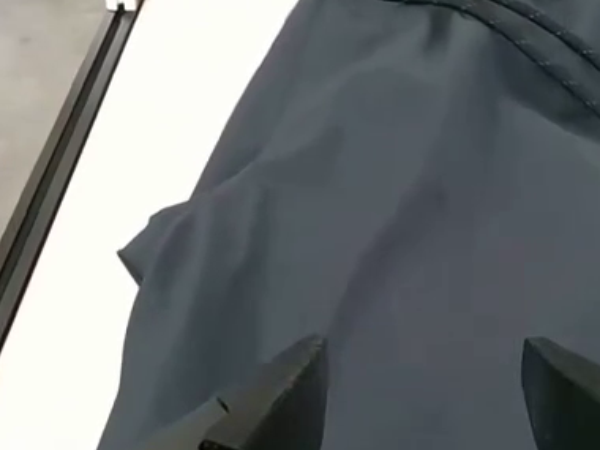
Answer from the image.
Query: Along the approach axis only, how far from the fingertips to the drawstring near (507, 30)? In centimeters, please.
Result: 22.5 cm
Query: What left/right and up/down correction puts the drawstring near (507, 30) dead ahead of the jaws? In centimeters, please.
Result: 6.5 cm to the right; 8.2 cm up
